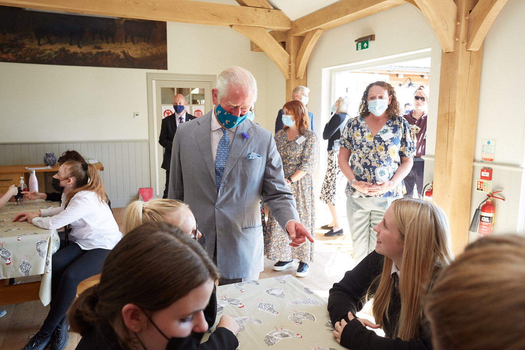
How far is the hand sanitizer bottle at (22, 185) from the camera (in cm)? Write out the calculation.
Opposite edges: (20, 177), (25, 191)
Physical span ~ 13.0 cm
Span in the image = sqrt((25 - 20)**2 + (191 - 177)**2) = 15 px
Focal length ~ 390 px
Depth = focal length * physical span / span in the image = 390 * 13.0 / 15 = 338.0 cm
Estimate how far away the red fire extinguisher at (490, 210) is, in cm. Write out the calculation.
Opposite edges: (497, 190), (479, 236)
Physical span ~ 37.3 cm
Span in the image = sqrt((497 - 479)**2 + (236 - 190)**2) = 49 px
Depth = focal length * physical span / span in the image = 390 * 37.3 / 49 = 296.9 cm
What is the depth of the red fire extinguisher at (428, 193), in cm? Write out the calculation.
Opposite edges: (431, 182), (431, 201)
Physical span ~ 17.2 cm
Span in the image = 201 - 182 = 19 px
Depth = focal length * physical span / span in the image = 390 * 17.2 / 19 = 353.1 cm
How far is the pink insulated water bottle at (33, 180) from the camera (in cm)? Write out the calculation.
Opposite edges: (33, 169), (33, 190)
Physical span ~ 18.0 cm
Span in the image = 190 - 169 = 21 px
Depth = focal length * physical span / span in the image = 390 * 18.0 / 21 = 334.3 cm
